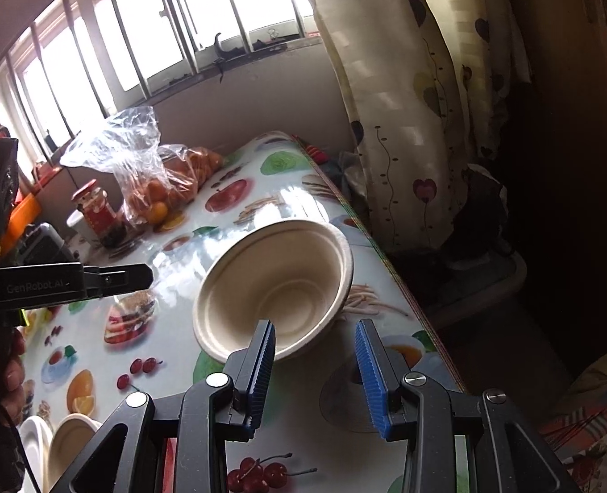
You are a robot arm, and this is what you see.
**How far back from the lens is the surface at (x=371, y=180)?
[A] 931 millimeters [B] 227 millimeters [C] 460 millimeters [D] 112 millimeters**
[C] 460 millimeters

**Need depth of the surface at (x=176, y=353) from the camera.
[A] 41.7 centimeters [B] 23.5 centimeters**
[B] 23.5 centimeters

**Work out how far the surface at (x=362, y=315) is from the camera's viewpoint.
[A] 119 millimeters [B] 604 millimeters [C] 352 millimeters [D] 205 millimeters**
[D] 205 millimeters

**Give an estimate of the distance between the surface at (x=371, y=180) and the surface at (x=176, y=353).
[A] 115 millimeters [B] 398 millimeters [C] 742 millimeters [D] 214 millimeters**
[B] 398 millimeters

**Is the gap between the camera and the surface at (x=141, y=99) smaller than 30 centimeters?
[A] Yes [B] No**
[B] No

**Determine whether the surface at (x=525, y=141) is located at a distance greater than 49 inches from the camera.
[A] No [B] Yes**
[A] No

